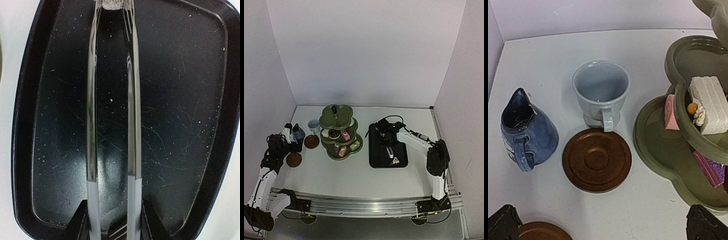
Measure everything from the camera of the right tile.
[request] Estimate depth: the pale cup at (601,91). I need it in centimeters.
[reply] 37.7
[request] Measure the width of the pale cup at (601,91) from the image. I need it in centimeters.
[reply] 7.8
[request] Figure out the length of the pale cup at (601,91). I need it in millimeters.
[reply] 118
